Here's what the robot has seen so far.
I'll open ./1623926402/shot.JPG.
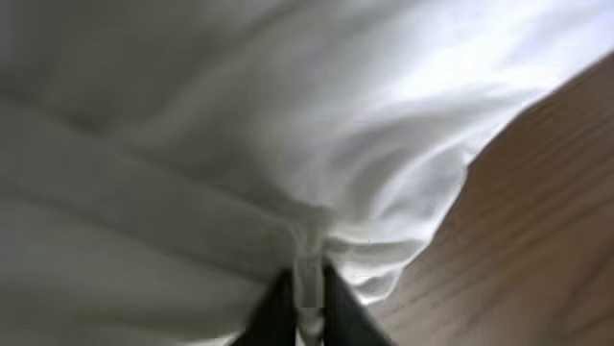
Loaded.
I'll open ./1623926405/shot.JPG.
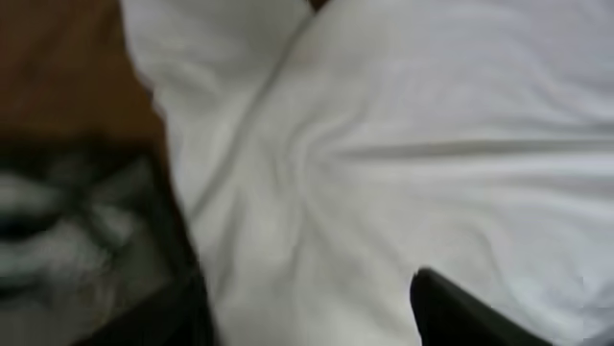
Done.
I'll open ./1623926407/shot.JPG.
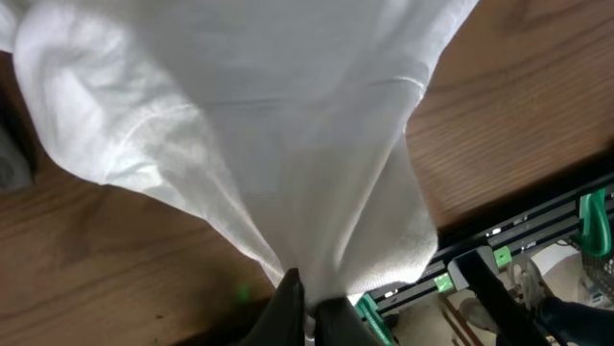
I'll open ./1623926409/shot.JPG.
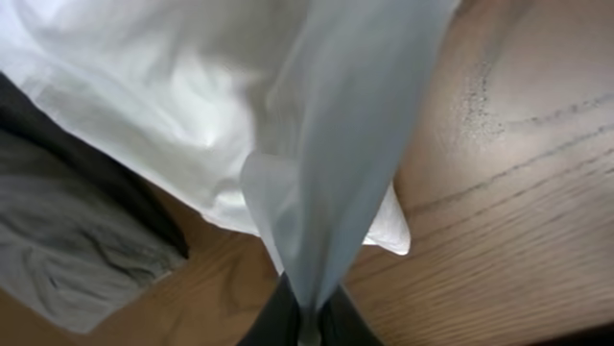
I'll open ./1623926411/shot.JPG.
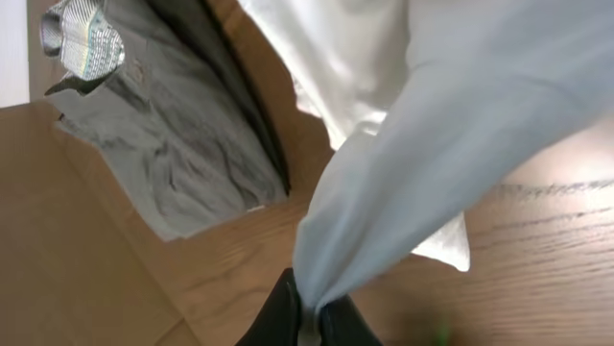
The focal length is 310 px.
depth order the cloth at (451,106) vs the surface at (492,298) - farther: The surface at (492,298).
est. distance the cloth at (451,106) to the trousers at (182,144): 218 millimeters.
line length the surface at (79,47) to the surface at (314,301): 340 millimeters.
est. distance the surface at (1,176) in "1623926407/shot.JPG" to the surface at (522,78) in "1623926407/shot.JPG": 379 millimeters.
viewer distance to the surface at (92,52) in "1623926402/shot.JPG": 77 millimeters.
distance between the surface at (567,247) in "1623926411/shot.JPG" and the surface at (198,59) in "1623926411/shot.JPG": 311 millimeters.
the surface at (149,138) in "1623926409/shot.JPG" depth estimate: 219 millimeters.
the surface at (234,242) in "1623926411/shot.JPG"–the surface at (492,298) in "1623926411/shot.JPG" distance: 319 millimeters.
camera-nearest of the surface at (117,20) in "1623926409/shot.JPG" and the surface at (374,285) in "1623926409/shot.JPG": The surface at (117,20) in "1623926409/shot.JPG".
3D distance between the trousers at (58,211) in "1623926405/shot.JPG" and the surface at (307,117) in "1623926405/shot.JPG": 222 millimeters.
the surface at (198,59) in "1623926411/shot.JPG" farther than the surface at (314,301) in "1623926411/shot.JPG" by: 187 millimeters.
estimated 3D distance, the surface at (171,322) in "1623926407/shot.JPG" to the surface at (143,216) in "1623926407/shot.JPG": 142 millimeters.
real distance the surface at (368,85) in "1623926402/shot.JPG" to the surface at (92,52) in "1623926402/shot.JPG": 75 millimeters.
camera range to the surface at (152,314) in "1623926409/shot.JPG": 419 millimeters.
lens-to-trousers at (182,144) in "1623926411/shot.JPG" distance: 277 millimeters.
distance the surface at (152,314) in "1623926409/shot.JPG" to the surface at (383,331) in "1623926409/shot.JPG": 319 millimeters.
